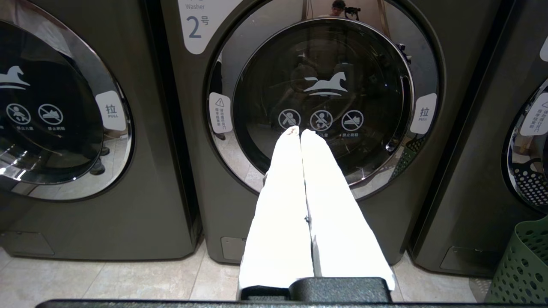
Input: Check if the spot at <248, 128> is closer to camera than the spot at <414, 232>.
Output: yes
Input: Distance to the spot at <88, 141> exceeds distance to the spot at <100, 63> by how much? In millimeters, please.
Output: roughly 106 mm
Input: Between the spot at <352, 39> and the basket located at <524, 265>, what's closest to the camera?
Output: the spot at <352, 39>
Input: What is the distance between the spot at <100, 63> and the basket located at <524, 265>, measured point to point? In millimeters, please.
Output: roughly 1069 mm
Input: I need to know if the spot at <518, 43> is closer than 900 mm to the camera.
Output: yes
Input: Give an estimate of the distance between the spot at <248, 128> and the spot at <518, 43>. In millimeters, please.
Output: roughly 581 mm
